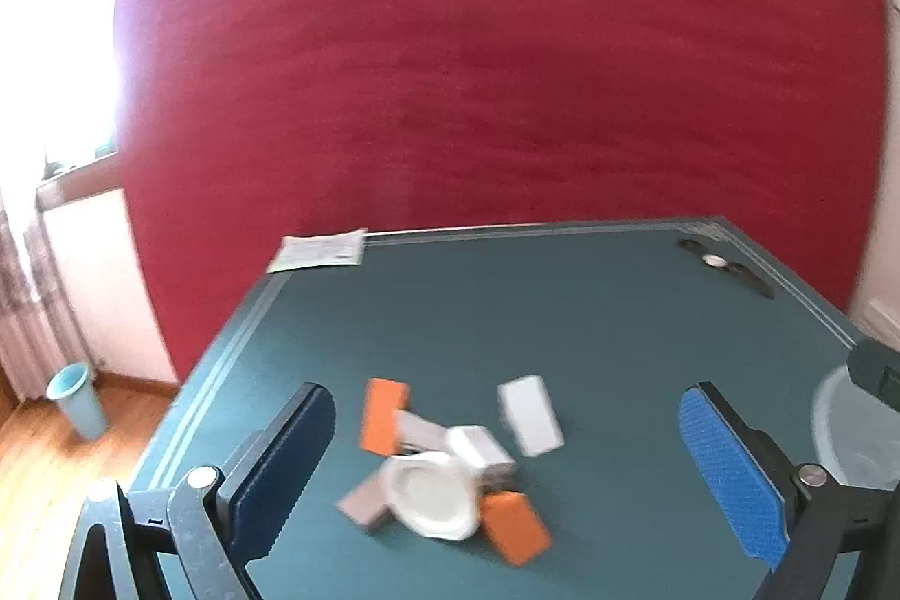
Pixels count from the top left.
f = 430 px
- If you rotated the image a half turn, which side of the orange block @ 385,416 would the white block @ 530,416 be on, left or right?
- left
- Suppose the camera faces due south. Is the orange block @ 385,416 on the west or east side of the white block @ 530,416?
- east
